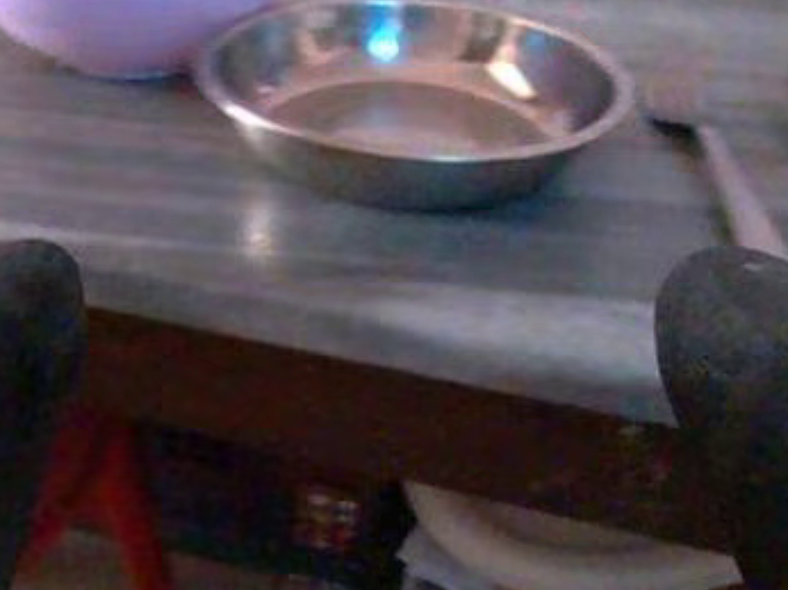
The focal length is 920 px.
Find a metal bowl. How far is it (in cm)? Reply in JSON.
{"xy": [390, 103], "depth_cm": 33.5}
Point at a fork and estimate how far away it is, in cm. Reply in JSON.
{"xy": [675, 92], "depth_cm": 36.0}
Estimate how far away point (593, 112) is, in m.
0.303
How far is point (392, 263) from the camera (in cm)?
25.7
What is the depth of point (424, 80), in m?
0.342
